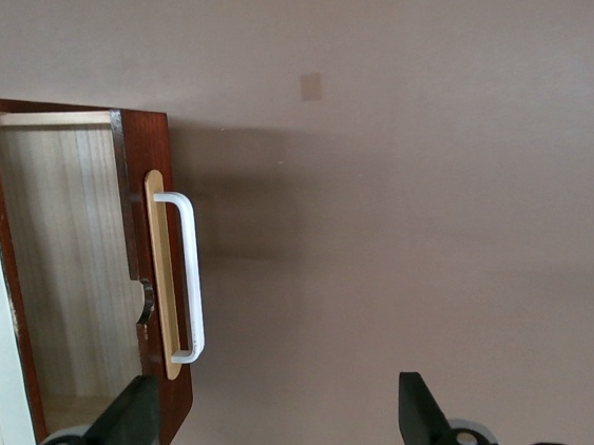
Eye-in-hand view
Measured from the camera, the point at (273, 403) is 58.0 centimeters away.
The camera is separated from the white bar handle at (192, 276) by 38.7 centimeters.
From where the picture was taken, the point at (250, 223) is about 51.9 centimeters away.
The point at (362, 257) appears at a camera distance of 50.4 centimeters.
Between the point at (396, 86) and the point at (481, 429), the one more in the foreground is the point at (396, 86).
